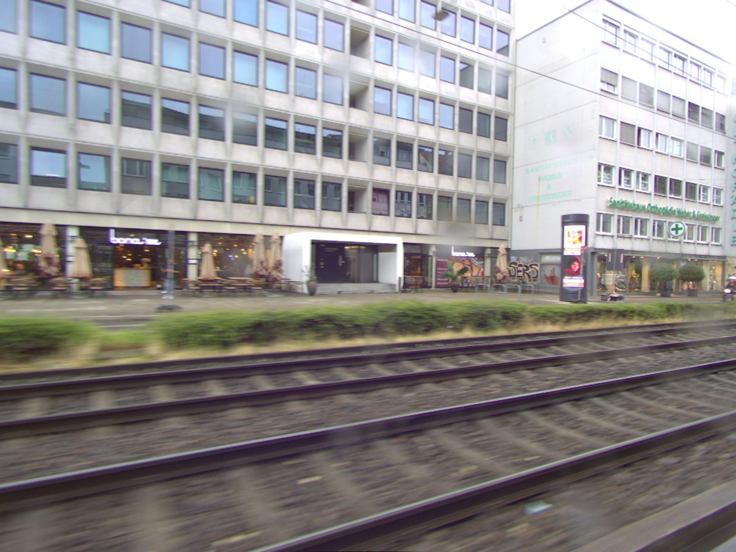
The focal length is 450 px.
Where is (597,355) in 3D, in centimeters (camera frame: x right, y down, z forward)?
(437, 145, 859)

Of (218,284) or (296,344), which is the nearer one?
(296,344)

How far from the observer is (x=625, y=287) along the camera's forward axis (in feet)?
110

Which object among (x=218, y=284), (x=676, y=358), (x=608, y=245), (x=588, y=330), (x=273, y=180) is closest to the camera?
(x=676, y=358)

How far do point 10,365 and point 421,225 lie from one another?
28.4 meters

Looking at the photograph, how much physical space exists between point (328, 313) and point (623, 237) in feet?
104

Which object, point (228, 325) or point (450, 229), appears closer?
point (228, 325)

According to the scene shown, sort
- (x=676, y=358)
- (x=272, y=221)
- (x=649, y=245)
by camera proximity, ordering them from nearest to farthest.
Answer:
(x=676, y=358)
(x=272, y=221)
(x=649, y=245)

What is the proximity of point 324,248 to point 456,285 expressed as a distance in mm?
9252

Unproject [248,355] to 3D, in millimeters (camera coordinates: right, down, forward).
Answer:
(-2025, 1304, 7684)

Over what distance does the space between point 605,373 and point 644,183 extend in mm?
33933

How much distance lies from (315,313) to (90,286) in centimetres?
1934

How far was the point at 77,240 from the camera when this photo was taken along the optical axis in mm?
19015

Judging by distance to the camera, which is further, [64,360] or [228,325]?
[228,325]

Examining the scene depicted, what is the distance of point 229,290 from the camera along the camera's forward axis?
22.3 m

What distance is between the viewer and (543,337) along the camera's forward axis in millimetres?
10199

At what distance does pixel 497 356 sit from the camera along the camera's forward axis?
29.1 feet

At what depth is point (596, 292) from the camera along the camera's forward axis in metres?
31.8

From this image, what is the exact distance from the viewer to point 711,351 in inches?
378

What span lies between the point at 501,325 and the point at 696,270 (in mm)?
33495

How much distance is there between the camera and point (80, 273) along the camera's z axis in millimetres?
18921

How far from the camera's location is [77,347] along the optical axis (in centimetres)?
710

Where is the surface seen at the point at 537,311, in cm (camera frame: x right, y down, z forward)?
(467, 95, 1243)
